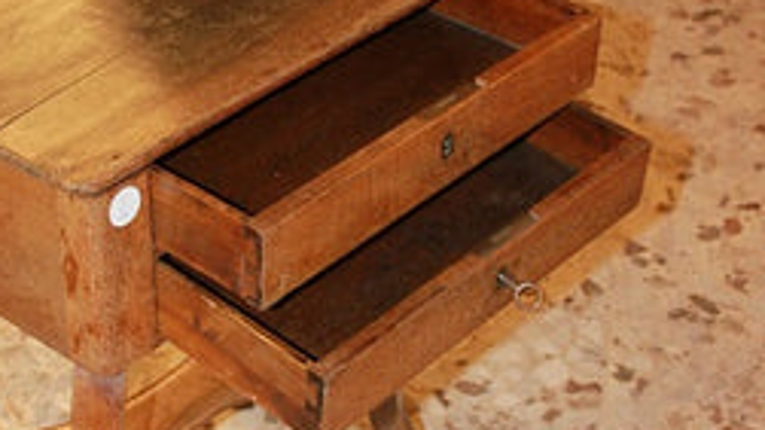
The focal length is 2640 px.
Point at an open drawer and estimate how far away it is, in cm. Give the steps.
Pixel: (412, 279)
Edges: (224, 376), (644, 150)
Apparent size = √((644 − 224)² + (376 − 150)²) = 477 px
True size ≈ 42.7 cm
Depth = focal length × true size ÷ apparent size = 2640 × 42.7 ÷ 477 = 236.3 cm
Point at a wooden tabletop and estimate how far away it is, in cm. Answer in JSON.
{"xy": [160, 4], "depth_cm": 238.8}
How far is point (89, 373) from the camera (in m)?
2.28
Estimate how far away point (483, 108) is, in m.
2.32
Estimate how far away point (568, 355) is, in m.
3.09
